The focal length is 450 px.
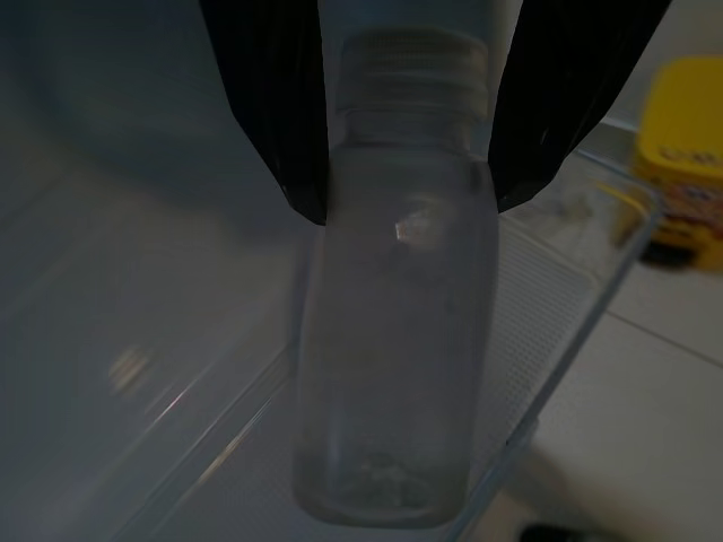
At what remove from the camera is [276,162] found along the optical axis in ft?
0.26

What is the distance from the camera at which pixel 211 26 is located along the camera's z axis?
63 mm

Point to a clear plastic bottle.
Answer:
(395,340)

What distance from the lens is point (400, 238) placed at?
96mm

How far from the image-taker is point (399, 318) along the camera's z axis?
101 mm

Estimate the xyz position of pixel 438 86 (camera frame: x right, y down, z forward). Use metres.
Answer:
(0.015, -0.039, 0.090)

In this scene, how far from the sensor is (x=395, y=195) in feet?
0.31

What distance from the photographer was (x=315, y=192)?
87 millimetres

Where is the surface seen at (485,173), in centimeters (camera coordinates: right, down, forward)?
(2.6, -2.3, 9.6)

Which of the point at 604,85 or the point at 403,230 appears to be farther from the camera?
the point at 403,230

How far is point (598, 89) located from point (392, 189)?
0.133 ft

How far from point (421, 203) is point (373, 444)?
0.189 feet

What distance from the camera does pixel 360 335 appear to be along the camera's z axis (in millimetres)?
102

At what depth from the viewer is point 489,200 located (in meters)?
0.10

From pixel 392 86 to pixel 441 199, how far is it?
2.5cm
